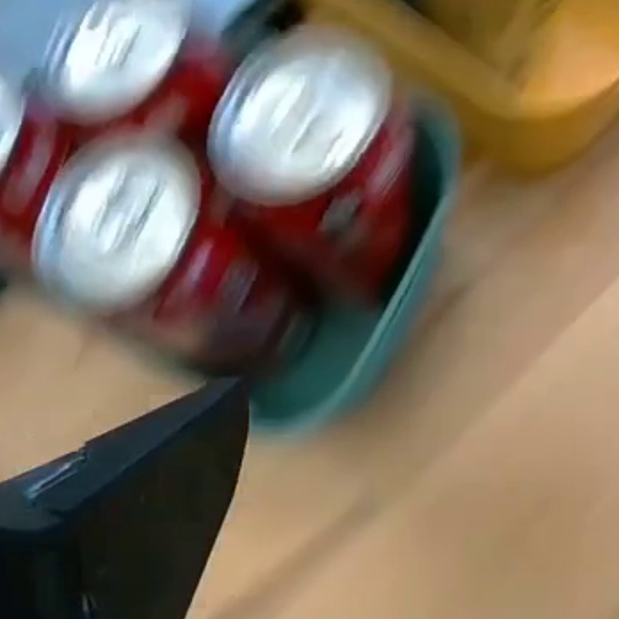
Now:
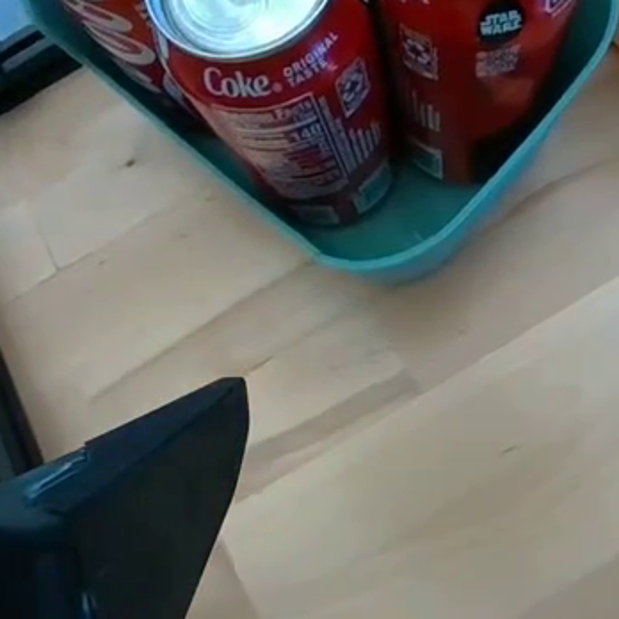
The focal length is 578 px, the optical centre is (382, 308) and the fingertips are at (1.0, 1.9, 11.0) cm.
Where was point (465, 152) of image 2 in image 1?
[364, 285]
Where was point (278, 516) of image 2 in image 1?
out of view
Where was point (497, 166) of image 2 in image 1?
[394, 287]
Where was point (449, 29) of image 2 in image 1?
[301, 224]
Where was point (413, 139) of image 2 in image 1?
[321, 286]
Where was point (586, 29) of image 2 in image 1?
[432, 172]
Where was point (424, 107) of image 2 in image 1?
[316, 268]
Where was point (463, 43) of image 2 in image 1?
[317, 230]
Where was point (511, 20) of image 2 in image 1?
[349, 206]
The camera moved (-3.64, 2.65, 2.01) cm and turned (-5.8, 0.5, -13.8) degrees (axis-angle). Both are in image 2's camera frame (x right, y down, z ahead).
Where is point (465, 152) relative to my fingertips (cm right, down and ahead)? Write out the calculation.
Same point in image 1: (364, 285)
Lens distortion: small
With the camera's turn undone = (364, 285) rotated by (5.8, -0.5, 13.8) degrees = (372, 222)
Disparity in x = 372 - 465 = -93 px
Pixels from centre = 372 - 382 = -10 px
Depth = (focal length * move right - pixels from centre * move ahead) / disparity = (578 * (-3.64) - (-10) * 2.01) / (-93) = (-2103.92 - (-20.1)) / (-93) = -2083.82 / (-93) = 22.4 cm
Right of the camera = (x - centre x) * depth / focal length = (465 - 382) * 22.4 / 578 = 3.2 cm
Down from the camera = (y - centre y) * depth / focal length = (152 - 308) * 22.4 / 578 = -6.0 cm
From the fingertips = (right, down, depth) - fingertips = (3.2, -6.0, 22.4) - (1.0, 1.9, 11.0) = (2.2, -7.9, 11.4) cm
Would closing now pinch that exact spot? no
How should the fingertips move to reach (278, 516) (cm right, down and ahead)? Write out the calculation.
Same point in image 1: out of view, so can't triangulate
Depth by eye ~ 24.7 cm
Right of the camera = (x - centre x) * depth / focal length = (278 - 382) * 24.7 / 578 = -4.4 cm
Down from the camera = (y - centre y) * depth / focal length = (516 - 308) * 24.7 / 578 = 8.9 cm
From the fingertips = (right, down, depth) - fingertips = (-4.4, 8.9, 24.7) - (1.0, 1.9, 11.0) = (-5.4, 7.0, 13.7) cm
Would closing now pinch that exact spot? no
